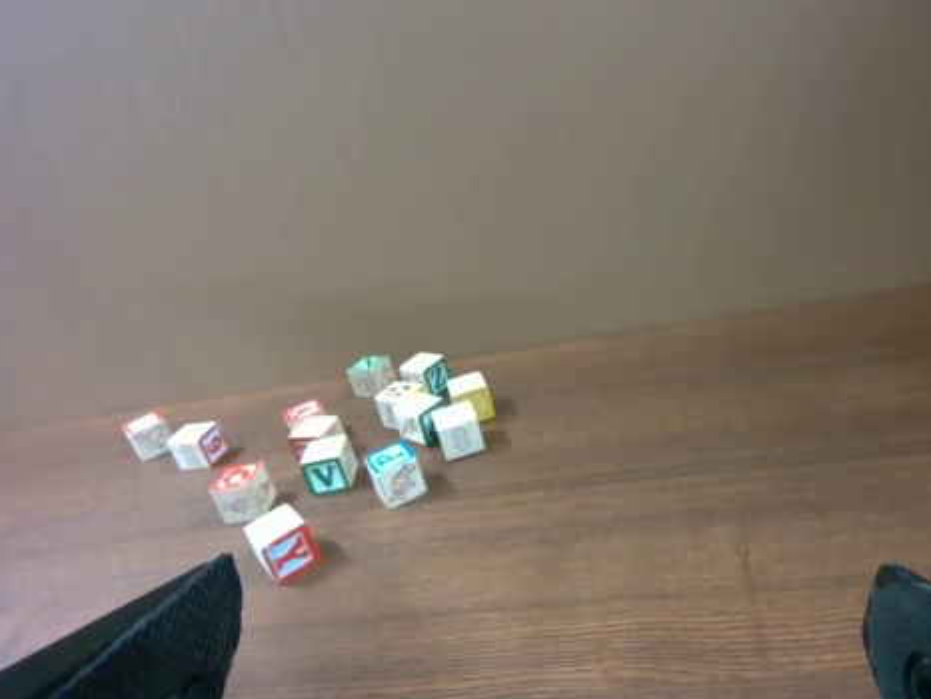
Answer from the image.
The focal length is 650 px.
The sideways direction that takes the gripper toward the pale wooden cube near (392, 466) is left.
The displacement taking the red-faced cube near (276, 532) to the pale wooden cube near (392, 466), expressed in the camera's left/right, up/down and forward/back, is 6 centimeters to the right, 3 centimeters up and 5 centimeters forward.
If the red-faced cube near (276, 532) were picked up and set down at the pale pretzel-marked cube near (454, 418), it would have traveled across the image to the right.
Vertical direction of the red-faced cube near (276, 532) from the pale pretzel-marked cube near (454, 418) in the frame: down
